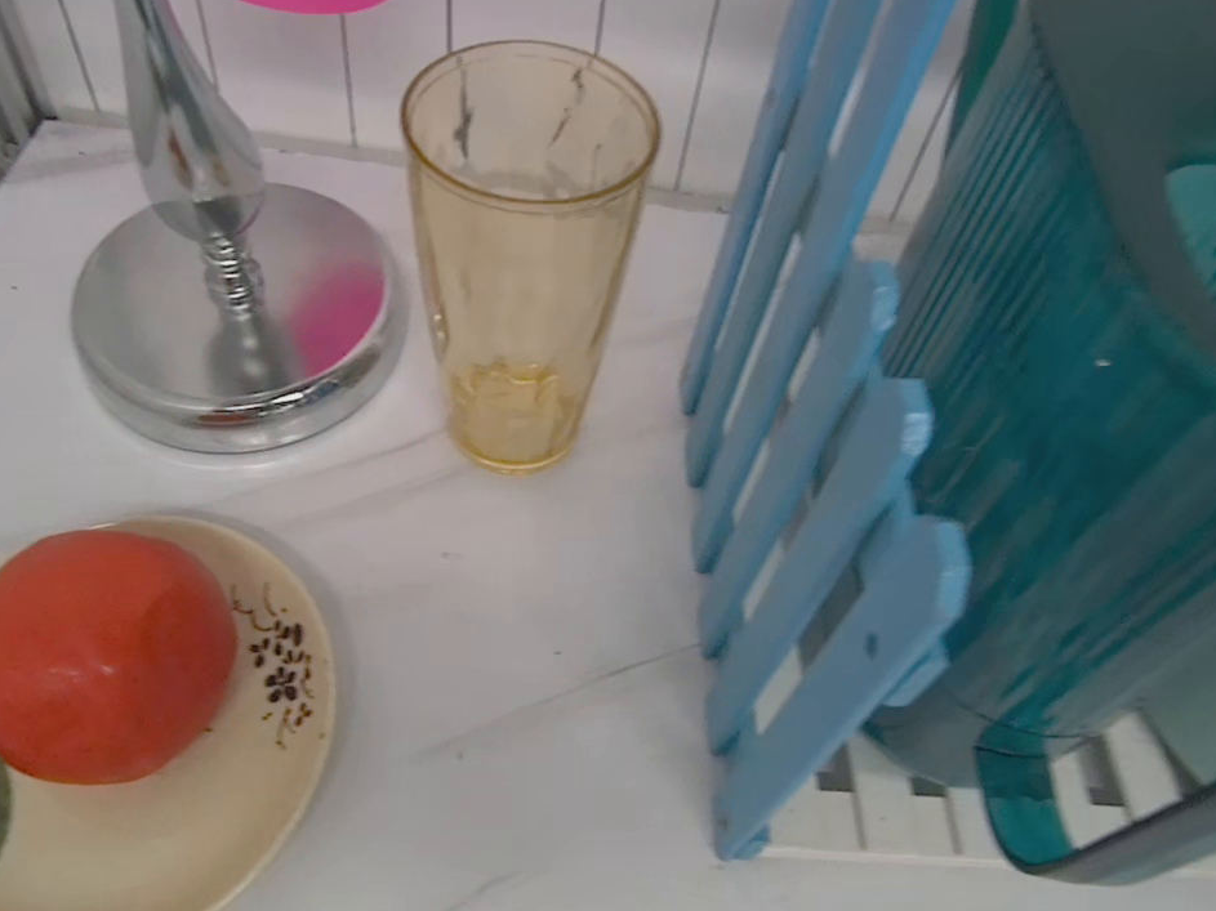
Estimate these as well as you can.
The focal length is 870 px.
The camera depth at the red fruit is 250mm.
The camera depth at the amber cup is 273mm.
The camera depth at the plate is 279mm.
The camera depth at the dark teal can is 163mm.
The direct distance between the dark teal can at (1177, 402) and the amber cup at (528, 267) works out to 171mm.
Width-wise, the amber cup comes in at 71mm.
